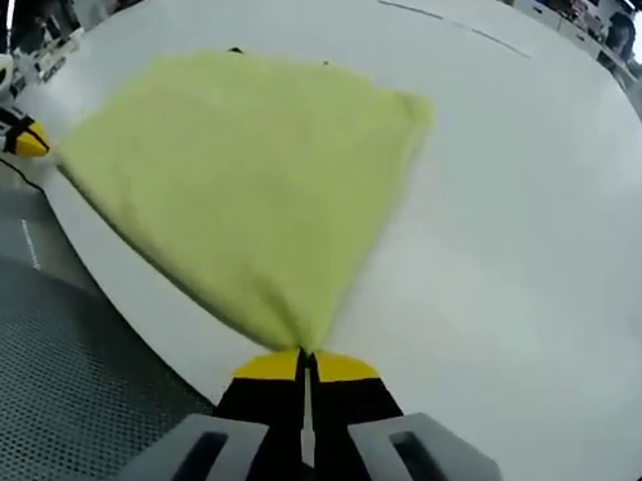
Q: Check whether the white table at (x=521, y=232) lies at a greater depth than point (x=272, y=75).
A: No.
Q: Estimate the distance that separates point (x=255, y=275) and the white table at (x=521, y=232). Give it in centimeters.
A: Around 16.9 centimeters.
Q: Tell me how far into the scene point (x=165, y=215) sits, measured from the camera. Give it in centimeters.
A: Around 15.3 centimeters.
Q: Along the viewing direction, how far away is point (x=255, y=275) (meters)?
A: Around 0.134 meters.
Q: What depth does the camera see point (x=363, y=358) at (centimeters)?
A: Around 12.2 centimeters.
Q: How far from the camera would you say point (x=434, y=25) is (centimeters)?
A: Around 29.5 centimeters.
